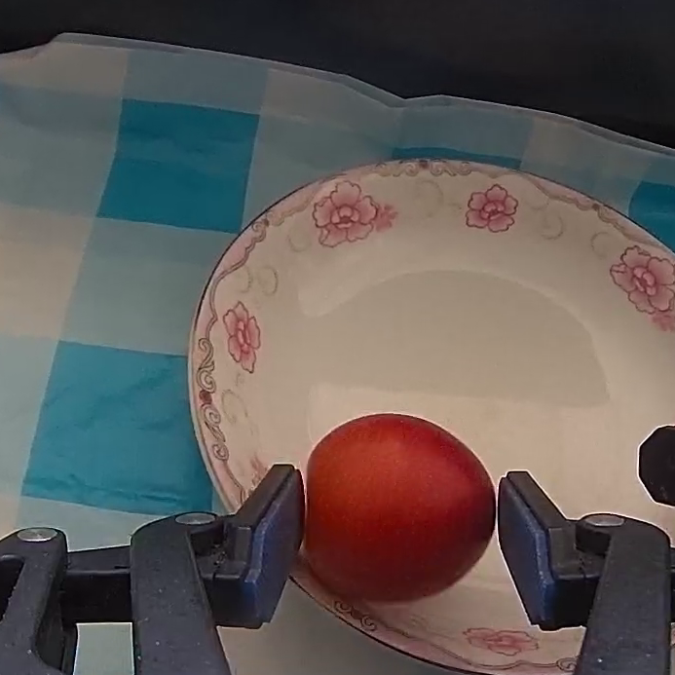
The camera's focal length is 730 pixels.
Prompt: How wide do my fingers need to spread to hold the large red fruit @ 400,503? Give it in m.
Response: 0.037 m.

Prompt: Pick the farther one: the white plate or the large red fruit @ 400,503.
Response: The white plate.

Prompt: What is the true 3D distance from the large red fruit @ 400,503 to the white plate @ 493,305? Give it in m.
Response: 0.136 m.

